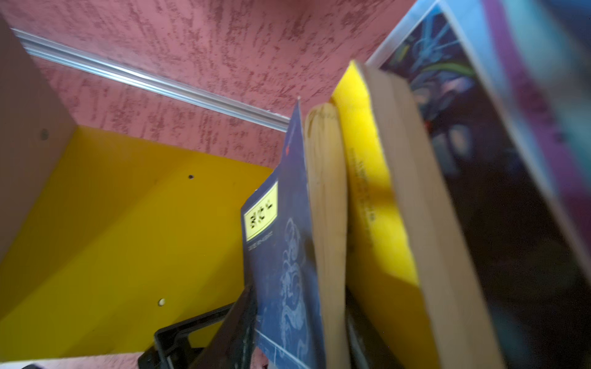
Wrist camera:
Cam view up-or-down from the gripper axis for the yellow cover at pixel (x=382, y=279): up
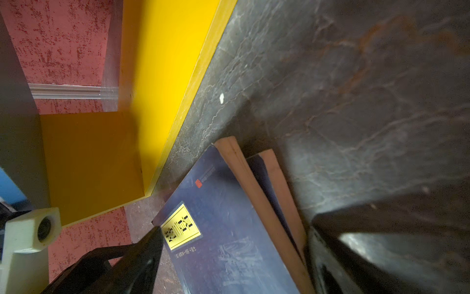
Cam view up-or-down from the gripper axis for the navy book at pixel (x=232, y=251): down
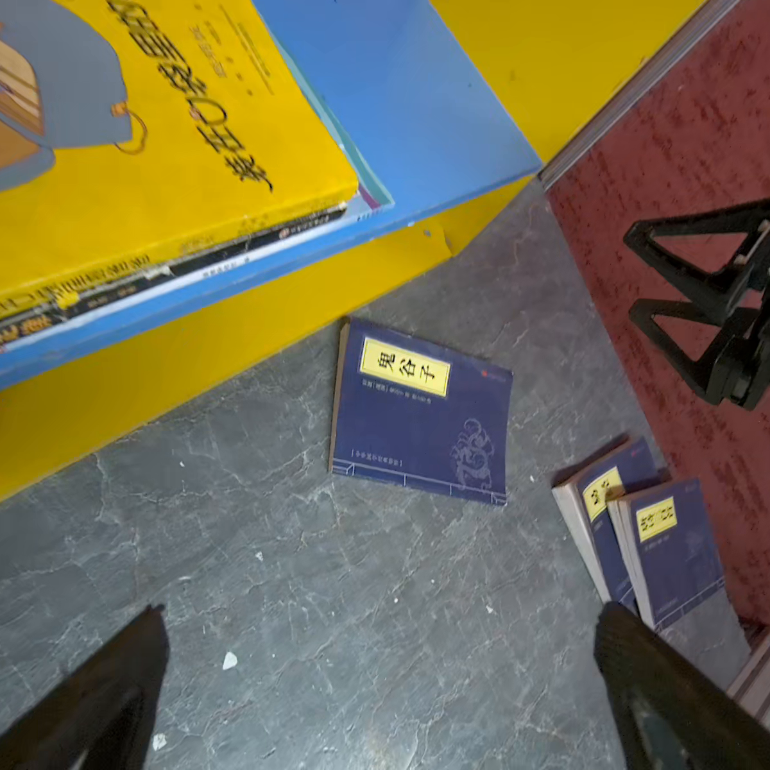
Cam view up-or-down from the gripper axis for the yellow book at pixel (x=12, y=151): up
